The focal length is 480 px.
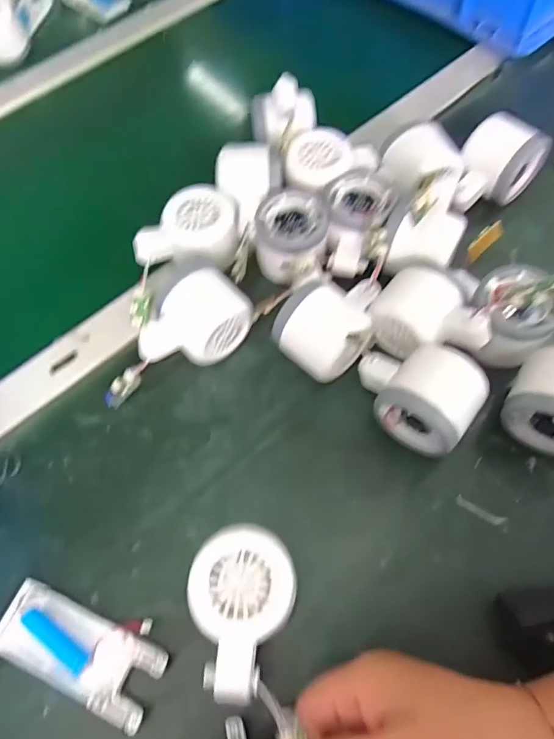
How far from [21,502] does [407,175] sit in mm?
393

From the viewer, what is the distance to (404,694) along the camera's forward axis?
22.8cm

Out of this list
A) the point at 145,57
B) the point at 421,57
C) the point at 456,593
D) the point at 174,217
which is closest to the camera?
the point at 456,593

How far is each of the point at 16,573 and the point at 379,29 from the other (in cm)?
70.5

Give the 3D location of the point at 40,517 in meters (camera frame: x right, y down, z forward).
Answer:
(-0.165, 0.103, 0.338)

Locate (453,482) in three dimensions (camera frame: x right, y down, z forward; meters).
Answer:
(0.121, 0.078, 0.332)

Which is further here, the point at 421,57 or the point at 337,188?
the point at 421,57

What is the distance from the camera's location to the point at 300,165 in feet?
1.330

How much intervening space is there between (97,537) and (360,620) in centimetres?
18.3

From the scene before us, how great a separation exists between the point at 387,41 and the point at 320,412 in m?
0.527

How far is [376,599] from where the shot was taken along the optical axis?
1.010 ft

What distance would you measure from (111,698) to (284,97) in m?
0.461

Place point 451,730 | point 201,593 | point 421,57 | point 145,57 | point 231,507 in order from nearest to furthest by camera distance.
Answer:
point 451,730 < point 201,593 < point 231,507 < point 421,57 < point 145,57

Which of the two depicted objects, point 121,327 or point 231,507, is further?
point 121,327

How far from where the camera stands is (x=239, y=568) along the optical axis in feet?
0.885

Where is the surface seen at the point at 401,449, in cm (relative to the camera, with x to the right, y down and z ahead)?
(8.9, 5.7, 34.4)

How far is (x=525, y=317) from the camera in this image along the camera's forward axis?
1.119 ft

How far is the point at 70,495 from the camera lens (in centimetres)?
34.4

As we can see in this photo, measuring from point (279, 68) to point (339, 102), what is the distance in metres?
0.107

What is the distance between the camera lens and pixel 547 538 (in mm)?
313

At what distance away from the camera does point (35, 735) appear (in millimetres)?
280

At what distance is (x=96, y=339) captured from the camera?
0.402 meters

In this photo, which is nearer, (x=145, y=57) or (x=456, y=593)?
(x=456, y=593)
